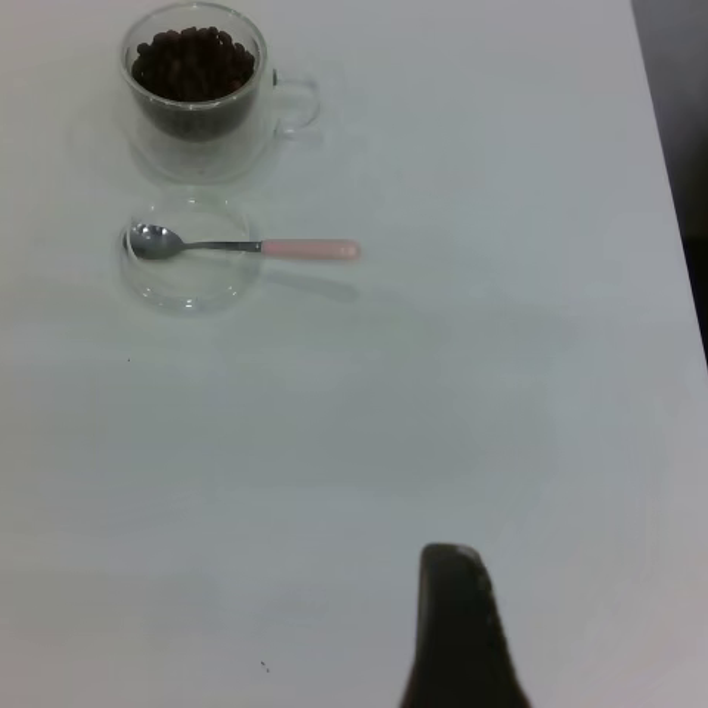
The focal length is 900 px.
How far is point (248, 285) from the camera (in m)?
0.54
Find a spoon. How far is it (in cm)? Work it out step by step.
Location: (151, 242)
Edges: (124, 239), (354, 258)
Size in the image = sqrt((354 - 124)**2 + (258 - 239)**2) = 231 px
Real size ~ 14.1 cm
Depth = focal length * real size / size in the image = 900 * 14.1 / 231 = 54.9 cm
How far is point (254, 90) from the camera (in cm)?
53.6
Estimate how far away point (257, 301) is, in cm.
53.2
